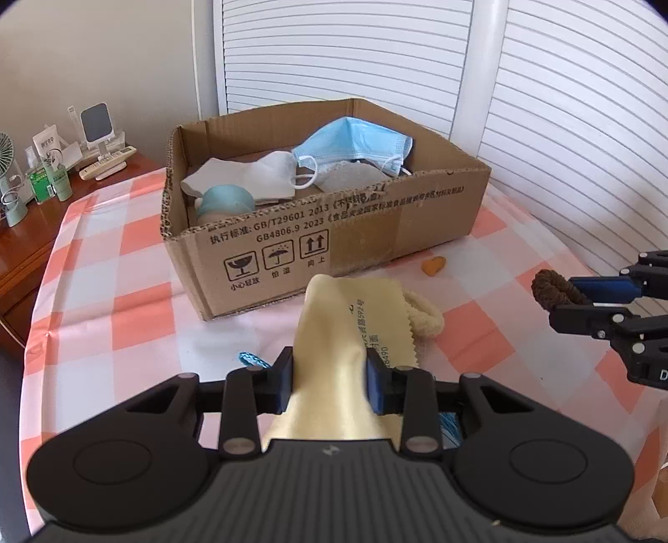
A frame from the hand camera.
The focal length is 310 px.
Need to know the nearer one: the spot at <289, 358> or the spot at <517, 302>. the spot at <289, 358>
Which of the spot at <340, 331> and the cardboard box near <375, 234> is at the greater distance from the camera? the cardboard box near <375, 234>
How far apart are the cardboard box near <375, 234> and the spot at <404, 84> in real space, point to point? roughly 41.1 cm
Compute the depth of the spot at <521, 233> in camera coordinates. roughly 29.5 cm
